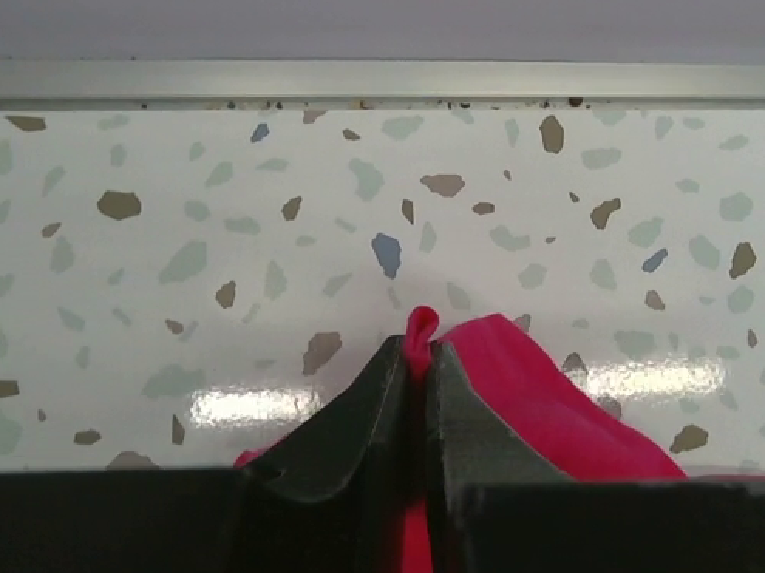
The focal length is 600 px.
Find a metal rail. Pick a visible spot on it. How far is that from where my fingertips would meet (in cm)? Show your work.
Where the fingertips would meet: at (420, 351), depth ≈ 14.8 cm
Metal rail: at (444, 81), depth ≈ 30.5 cm
Ahead = object depth − fingertip depth = 30.5 − 14.8 = 15.7 cm
Right of the fingertips ≈ 0.3 cm
Down from the fingertips ≈ -11.1 cm
Total distance = √(ahead² + right² + down²) = √(15.7² + 0.3² + (-11.1)²) = 19.2 cm
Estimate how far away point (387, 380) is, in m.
0.111
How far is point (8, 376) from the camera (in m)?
0.250
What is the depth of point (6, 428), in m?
0.246
